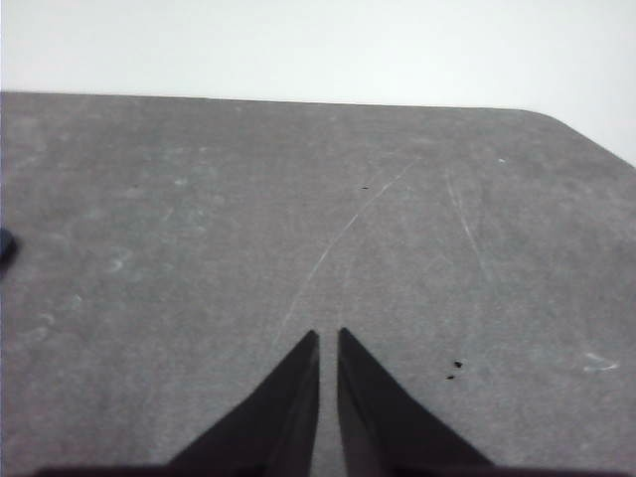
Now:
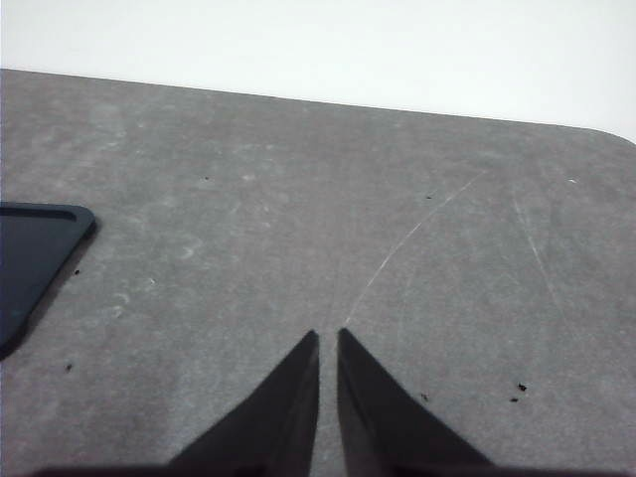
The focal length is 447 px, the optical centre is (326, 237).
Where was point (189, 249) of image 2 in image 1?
[118, 262]
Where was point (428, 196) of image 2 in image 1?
[365, 186]
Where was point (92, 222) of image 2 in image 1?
[11, 242]
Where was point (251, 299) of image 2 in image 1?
[186, 306]
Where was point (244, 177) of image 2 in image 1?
[177, 182]
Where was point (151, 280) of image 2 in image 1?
[78, 297]
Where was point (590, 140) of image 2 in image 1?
[518, 121]
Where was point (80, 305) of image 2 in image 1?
[1, 331]
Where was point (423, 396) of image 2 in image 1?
hidden
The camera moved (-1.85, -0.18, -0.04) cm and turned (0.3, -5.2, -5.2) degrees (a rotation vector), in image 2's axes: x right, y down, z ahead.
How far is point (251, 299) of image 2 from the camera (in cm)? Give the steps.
Match in image 1: (186, 306)
Lens distortion: small
Corrected for the turn = (186, 306) rotated by (-0.3, 5.2, 5.2) degrees = (224, 296)
Disparity in x = 224 - 251 = -27 px
Pixels from centre = 224 - 326 = -102 px
Depth = (focal length × move right - pixels from centre × move ahead) / disparity = (447 × (-1.85) - (-102) × (-0.04)) / (-27) = (-826.95 - 4.08) / (-27) = -831.03 / (-27) = 30.8 cm
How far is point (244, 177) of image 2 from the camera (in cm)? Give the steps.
Match in image 1: (177, 182)
Lens distortion: small
Corrected for the turn = (177, 182) rotated by (-0.3, 5.2, 5.2) degrees = (226, 175)
Disparity in x = 226 - 244 = -18 px
Pixels from centre = 226 - 326 = -100 px
Depth = (focal length × move right - pixels from centre × move ahead) / disparity = (447 × (-1.85) - (-100) × (-0.04)) / (-18) = (-826.95 - 4) / (-18) = -830.95 / (-18) = 46.2 cm
